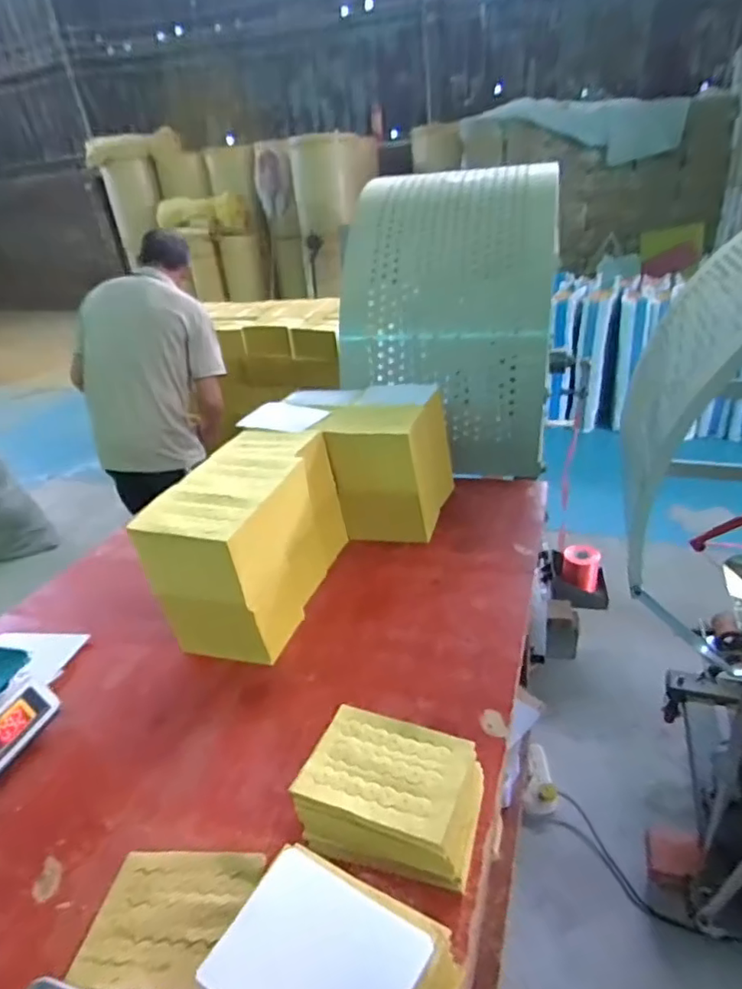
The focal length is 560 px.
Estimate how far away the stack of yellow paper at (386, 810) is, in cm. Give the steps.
Edges: (290, 786), (475, 836)
Real span ≈ 20.6 cm
Span in the image = √((475 - 290)² + (836 - 786)²) = 192 px
Depth = focal length × real span / span in the image = 560 × 20.6 / 192 = 60.1 cm
